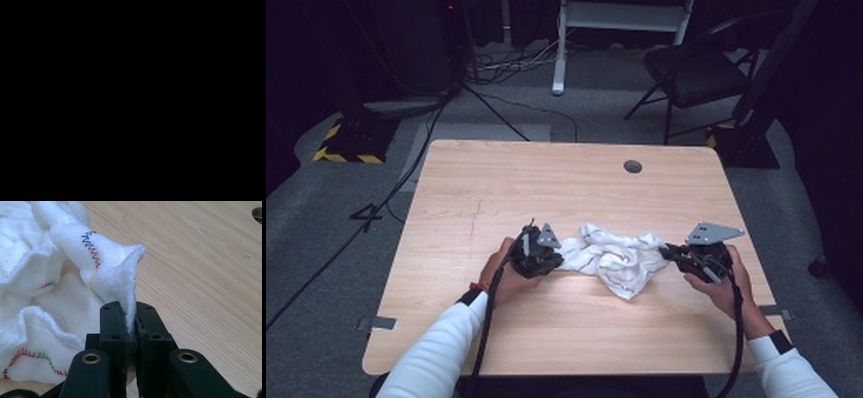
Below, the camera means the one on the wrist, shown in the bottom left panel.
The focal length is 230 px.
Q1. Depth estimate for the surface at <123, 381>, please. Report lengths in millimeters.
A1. 77 millimeters

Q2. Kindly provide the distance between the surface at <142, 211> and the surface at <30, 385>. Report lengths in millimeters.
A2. 234 millimeters

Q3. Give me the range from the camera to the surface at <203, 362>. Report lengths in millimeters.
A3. 69 millimeters

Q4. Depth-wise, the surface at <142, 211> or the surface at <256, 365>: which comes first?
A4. The surface at <256, 365>

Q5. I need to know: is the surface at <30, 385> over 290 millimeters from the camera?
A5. No

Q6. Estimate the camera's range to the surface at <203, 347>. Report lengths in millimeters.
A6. 194 millimeters

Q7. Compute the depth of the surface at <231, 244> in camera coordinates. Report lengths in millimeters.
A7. 278 millimeters

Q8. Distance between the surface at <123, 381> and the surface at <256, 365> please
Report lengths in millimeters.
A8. 158 millimeters

